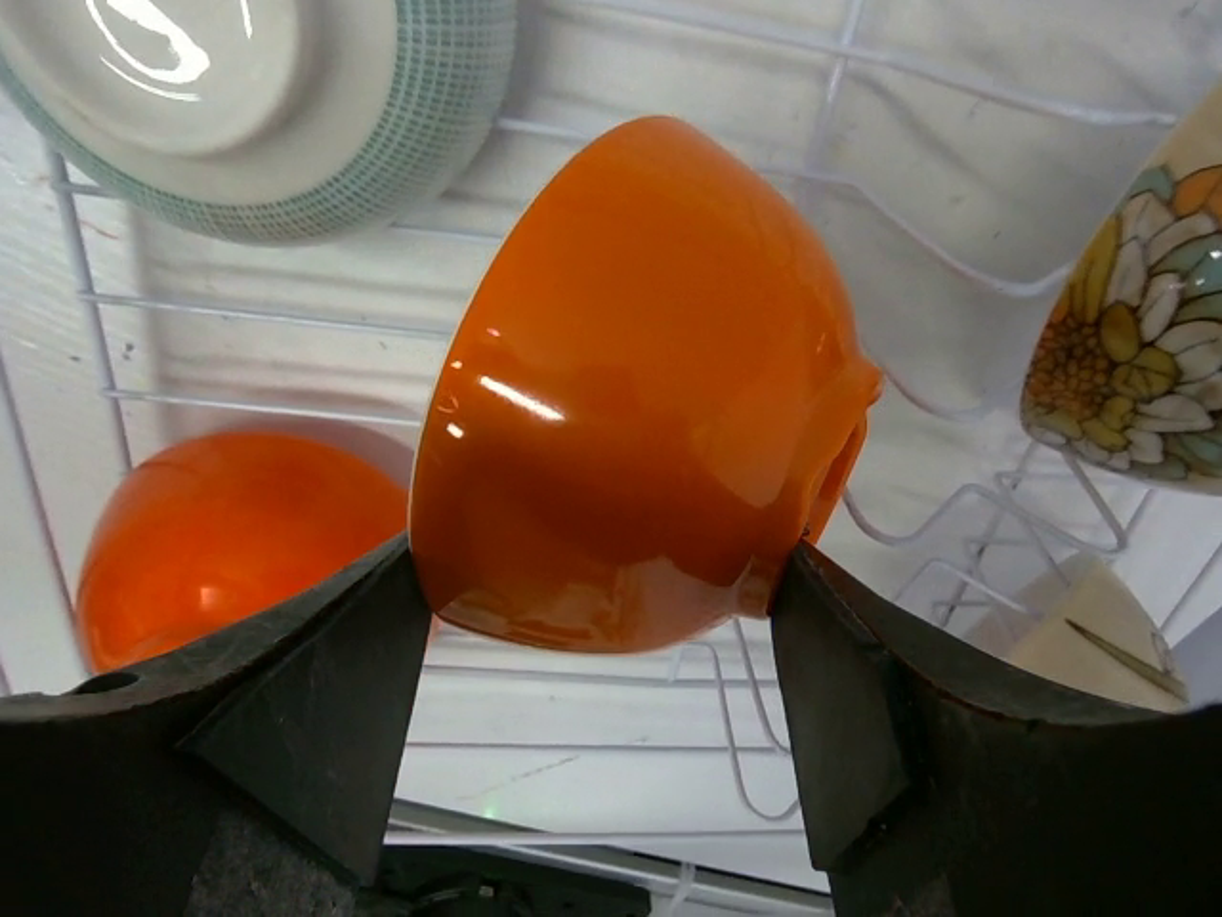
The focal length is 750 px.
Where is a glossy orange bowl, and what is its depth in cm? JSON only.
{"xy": [655, 392], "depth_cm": 11.3}
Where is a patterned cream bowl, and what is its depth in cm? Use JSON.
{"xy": [1121, 392], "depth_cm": 16.7}
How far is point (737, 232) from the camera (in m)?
0.123
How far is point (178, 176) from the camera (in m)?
0.142
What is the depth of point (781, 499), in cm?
12.3
